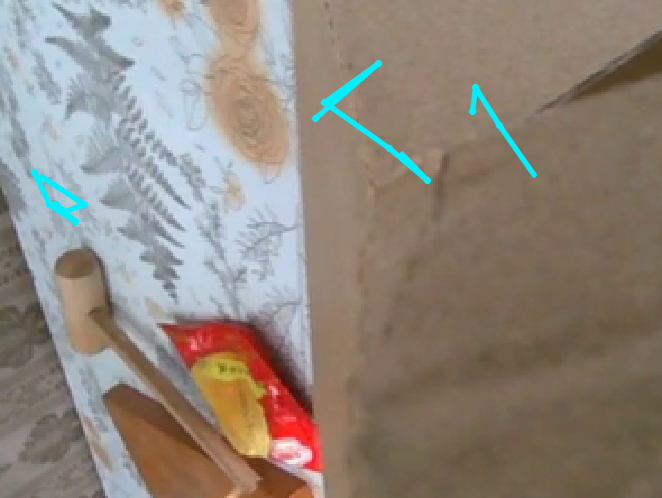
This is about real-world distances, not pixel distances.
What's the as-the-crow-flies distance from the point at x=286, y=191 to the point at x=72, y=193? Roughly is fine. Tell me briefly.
Somewhere around 209 mm.

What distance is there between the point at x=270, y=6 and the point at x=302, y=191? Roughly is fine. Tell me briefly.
60 mm

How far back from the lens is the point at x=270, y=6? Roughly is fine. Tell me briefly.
250 mm or so.

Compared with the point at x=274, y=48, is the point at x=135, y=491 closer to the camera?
No

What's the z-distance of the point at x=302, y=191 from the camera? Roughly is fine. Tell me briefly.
Roughly 264 mm.

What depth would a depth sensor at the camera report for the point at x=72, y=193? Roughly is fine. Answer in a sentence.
It's about 455 mm away.

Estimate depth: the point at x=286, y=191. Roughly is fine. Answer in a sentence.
That's 294 mm.

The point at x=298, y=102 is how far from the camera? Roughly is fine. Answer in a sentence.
The depth is 256 mm.

